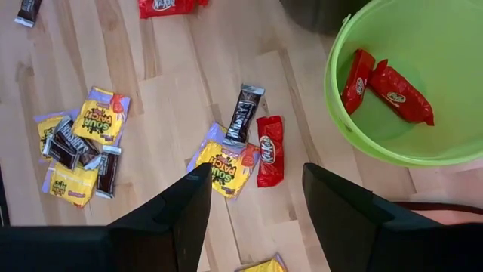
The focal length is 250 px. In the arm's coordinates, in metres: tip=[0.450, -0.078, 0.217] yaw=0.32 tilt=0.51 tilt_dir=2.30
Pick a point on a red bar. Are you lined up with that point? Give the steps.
Red bar: pixel (269, 152)
Spot straight below the gripper: (285, 166)
Offset right in the image ≈ -0.018 m
Offset up in the image ≈ 0.018 m
Image right, in the arm's axes = (cos(yaw), sin(yaw)) = (cos(0.32), sin(0.32)) = (0.949, 0.315)
Image up, in the arm's axes = (-sin(yaw), cos(yaw)) = (-0.315, 0.949)
Move = offset right × image right + offset up × image up = -0.018 × (0.949, 0.315) + 0.018 × (-0.315, 0.949) = (-0.023, 0.011) m
Goal = tip + move = (0.450, -0.078) + (-0.023, 0.011) = (0.427, -0.067) m
Distance to move = √((-0.023)² + 0.011²) = 0.025 m
Lined up (within 0.02 m)? 0.025 ≥ 0.02, so no
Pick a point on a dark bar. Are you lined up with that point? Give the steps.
Dark bar: pixel (245, 113)
Spot straight below the gripper: (285, 166)
Offset right in the image ≈ -0.049 m
Offset up in the image ≈ 0.068 m
Image right, in the arm's axes = (cos(yaw), sin(yaw)) = (cos(0.32), sin(0.32)) = (0.949, 0.315)
Image up, in the arm's axes = (-sin(yaw), cos(yaw)) = (-0.315, 0.949)
Move = offset right × image right + offset up × image up = -0.049 × (0.949, 0.315) + 0.068 × (-0.315, 0.949) = (-0.068, 0.049) m
Goal = tip + move = (0.450, -0.078) + (-0.068, 0.049) = (0.382, -0.029) m
Distance to move = √((-0.068)² + 0.049²) = 0.084 m
Lined up (within 0.02 m)? 0.084 ≥ 0.02, so no
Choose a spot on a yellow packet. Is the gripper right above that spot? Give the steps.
Yellow packet: pixel (225, 173)
Spot straight below the gripper: (285, 166)
Offset right in the image ≈ -0.078 m
Offset up in the image ≈ -0.010 m
Image right, in the arm's axes = (cos(yaw), sin(yaw)) = (cos(0.32), sin(0.32)) = (0.949, 0.315)
Image up, in the arm's axes = (-sin(yaw), cos(yaw)) = (-0.315, 0.949)
Move = offset right × image right + offset up × image up = -0.078 × (0.949, 0.315) + (-0.010) × (-0.315, 0.949) = (-0.071, -0.034) m
Goal = tip + move = (0.450, -0.078) + (-0.071, -0.034) = (0.379, -0.112) m
Distance to move = √((-0.071)² + (-0.034)²) = 0.079 m
Lined up (within 0.02 m)? 0.079 ≥ 0.02, so no
